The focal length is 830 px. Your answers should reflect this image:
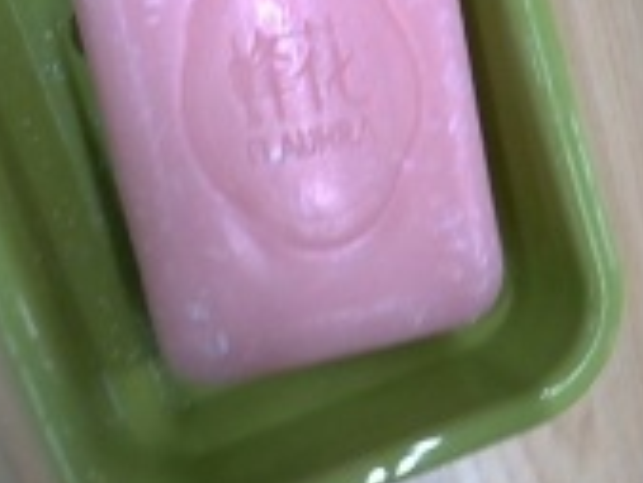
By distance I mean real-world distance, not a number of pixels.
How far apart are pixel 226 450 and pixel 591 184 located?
7.3 centimetres

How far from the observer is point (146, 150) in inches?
4.37

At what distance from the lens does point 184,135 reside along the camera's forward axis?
111 mm

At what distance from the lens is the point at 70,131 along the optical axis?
0.445 ft

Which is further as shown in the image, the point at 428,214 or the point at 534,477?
the point at 534,477

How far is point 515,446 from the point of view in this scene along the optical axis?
0.558ft

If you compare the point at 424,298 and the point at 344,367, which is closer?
the point at 424,298

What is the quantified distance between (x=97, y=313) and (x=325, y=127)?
5.1cm

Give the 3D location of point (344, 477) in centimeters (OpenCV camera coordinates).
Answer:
(0.4, 3.7, 12.7)

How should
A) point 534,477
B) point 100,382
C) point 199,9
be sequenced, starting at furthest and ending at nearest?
point 534,477, point 100,382, point 199,9

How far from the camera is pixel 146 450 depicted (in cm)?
13.3

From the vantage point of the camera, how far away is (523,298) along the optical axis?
14.3 cm

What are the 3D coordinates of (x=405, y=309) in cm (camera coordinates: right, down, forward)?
(1.2, 1.0, 12.1)

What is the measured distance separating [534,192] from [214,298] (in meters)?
0.056

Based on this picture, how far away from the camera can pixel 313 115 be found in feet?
0.374

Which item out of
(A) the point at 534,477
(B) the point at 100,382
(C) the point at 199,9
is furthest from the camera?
(A) the point at 534,477

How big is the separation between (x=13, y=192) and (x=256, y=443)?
57mm

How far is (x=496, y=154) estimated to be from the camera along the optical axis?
13.9cm

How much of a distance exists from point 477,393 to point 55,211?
75 millimetres

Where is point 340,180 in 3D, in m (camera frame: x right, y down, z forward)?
(0.002, -0.008, 0.116)

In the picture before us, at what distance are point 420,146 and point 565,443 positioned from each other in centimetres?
8.6

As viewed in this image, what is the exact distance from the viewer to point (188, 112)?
111 mm
